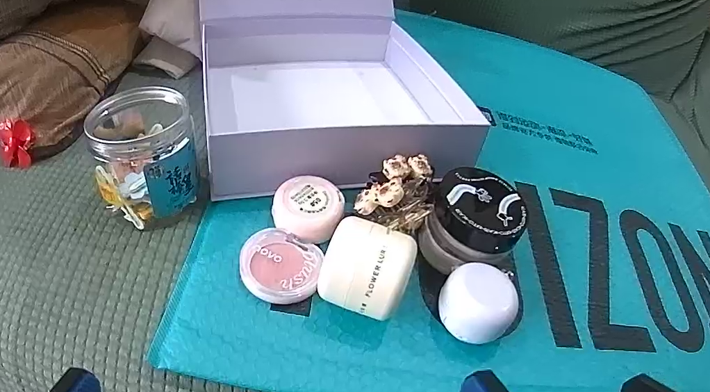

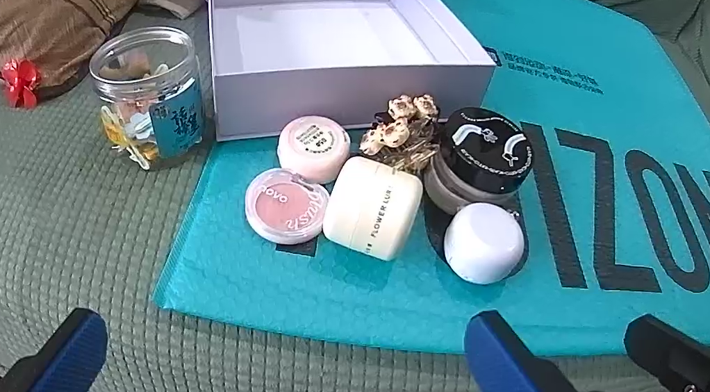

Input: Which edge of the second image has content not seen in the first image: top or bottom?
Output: bottom
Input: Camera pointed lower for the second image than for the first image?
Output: yes
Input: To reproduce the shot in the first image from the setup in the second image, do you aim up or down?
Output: up
